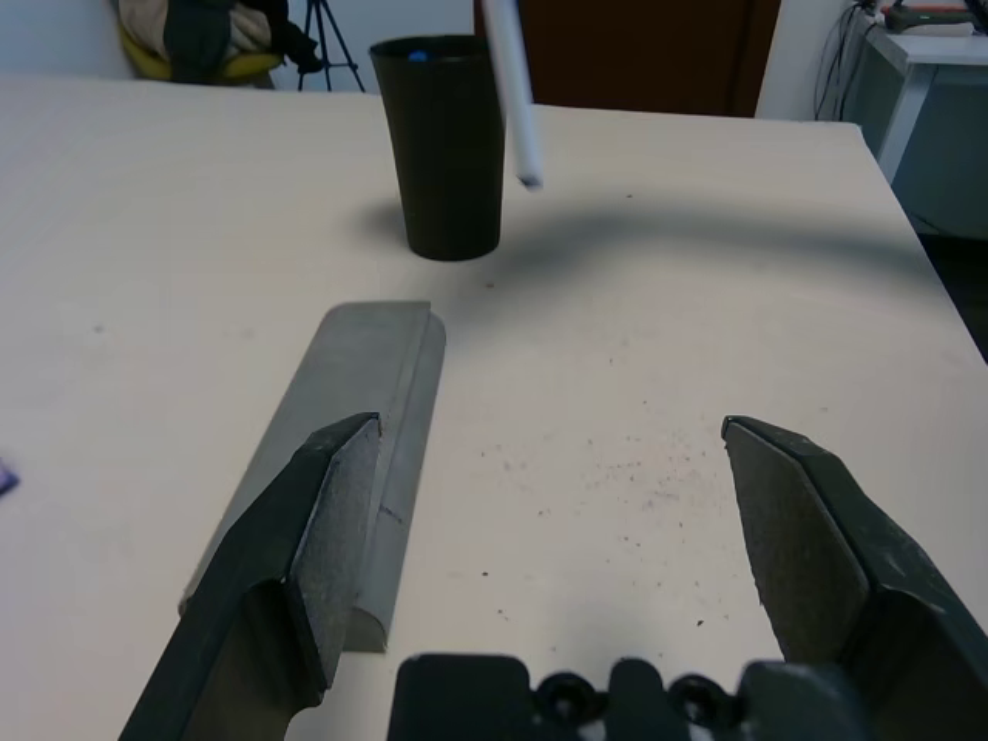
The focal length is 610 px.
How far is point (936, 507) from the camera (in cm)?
21.1
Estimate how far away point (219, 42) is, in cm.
140.8
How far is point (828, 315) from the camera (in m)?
0.314
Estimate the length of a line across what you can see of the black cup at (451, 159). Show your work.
True size ≈ 13.2 cm
Endpoints: (426, 38), (471, 257)
Size in the image = √((471 - 426)² + (257 - 38)²) = 224 px
